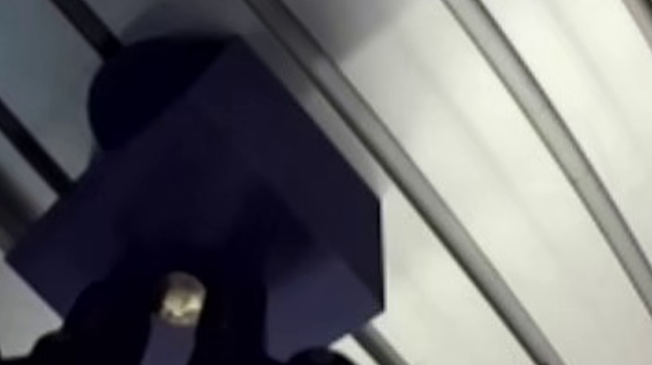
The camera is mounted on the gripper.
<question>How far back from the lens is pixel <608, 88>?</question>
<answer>It's 224 mm away.</answer>
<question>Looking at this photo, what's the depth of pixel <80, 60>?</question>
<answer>It's roughly 229 mm from the lens.</answer>
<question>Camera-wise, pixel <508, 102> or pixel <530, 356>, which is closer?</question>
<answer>Going with pixel <508, 102>.</answer>
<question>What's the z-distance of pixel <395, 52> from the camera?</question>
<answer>Roughly 224 mm.</answer>
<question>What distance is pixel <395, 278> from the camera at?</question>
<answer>I'd estimate 255 mm.</answer>
